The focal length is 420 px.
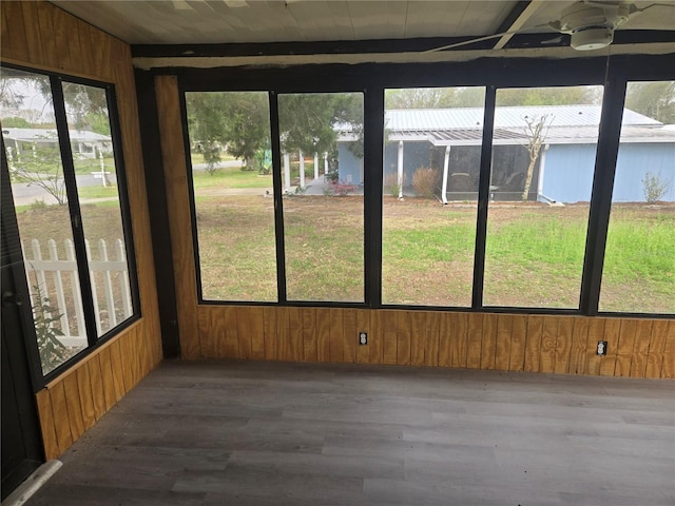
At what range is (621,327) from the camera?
3199 mm

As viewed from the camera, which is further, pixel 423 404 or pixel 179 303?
pixel 179 303

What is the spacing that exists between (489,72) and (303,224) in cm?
177

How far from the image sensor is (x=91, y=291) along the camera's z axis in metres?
2.78

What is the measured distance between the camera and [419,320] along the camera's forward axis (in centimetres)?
342

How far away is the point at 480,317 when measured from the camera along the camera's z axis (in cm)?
334

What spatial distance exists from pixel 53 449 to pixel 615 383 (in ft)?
12.5

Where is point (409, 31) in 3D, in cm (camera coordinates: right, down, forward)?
(48, -148, 281)

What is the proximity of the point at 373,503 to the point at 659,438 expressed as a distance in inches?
72.2

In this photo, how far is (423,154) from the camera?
3.21 metres

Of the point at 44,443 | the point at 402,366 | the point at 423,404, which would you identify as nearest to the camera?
the point at 44,443

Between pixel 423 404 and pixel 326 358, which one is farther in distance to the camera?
pixel 326 358

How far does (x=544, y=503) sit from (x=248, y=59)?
3.34 m

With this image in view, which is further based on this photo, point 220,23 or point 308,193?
point 308,193

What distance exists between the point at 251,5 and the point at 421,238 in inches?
77.7

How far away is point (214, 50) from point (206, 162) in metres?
0.84

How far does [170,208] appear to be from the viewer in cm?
345

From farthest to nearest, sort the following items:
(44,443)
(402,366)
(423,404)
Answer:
(402,366), (423,404), (44,443)

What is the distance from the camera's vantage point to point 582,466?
7.65ft

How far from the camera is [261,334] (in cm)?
360

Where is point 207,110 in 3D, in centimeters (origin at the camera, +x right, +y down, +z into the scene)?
(-102, -112, 332)

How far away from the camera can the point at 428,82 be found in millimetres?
3074

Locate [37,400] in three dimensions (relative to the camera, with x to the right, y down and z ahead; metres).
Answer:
(-1.62, 0.79, 2.28)
